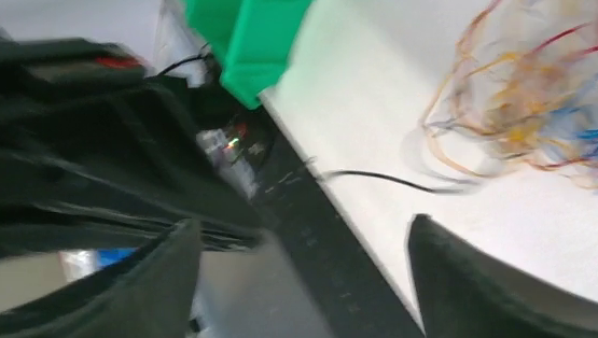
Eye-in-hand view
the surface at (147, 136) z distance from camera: 18.7 cm
